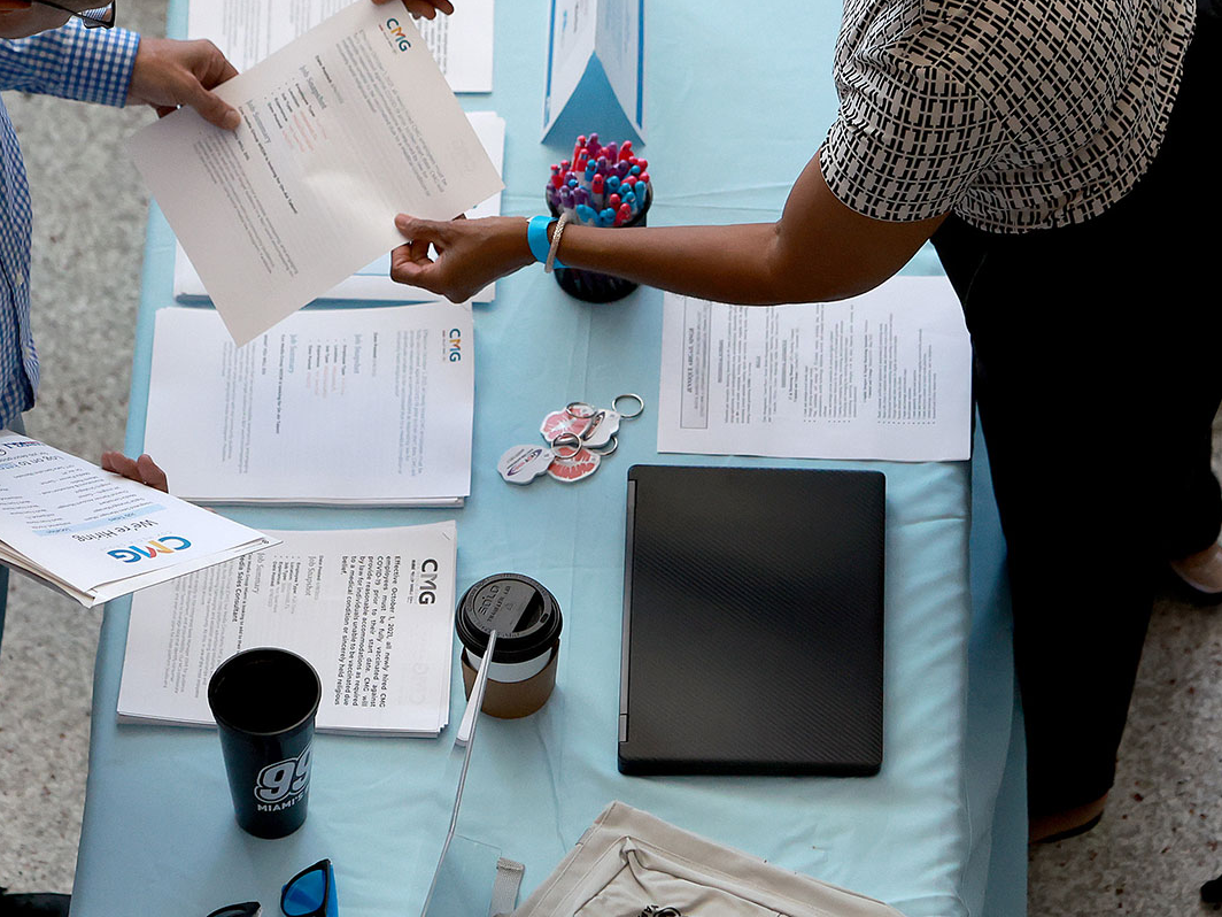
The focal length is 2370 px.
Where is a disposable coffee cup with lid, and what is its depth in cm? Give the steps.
Pixel: (513, 644)
Endpoints: (502, 573), (518, 717)
Apparent size = √((518 − 502)² + (717 − 573)²) = 145 px
Physical size ≈ 12.0 cm
Distance from the camera = focal length × physical size / apparent size = 2370 × 12.0 / 145 = 196.1 cm
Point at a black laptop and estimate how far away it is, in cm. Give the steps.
Pixel: (751, 621)
Endpoints: (740, 771), (763, 470)
Apparent size = √((763 − 740)² + (771 − 470)²) = 302 px
Physical size ≈ 26.7 cm
Distance from the camera = focal length × physical size / apparent size = 2370 × 26.7 / 302 = 209.5 cm
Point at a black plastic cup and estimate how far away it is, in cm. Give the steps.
Pixel: (265, 736)
Endpoints: (261, 649), (272, 837)
Apparent size = √((272 − 261)² + (837 − 649)²) = 188 px
Physical size ≈ 15.4 cm
Distance from the camera = focal length × physical size / apparent size = 2370 × 15.4 / 188 = 194.1 cm
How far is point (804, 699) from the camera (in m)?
2.048
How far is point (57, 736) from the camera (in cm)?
288.5
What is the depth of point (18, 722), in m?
2.899
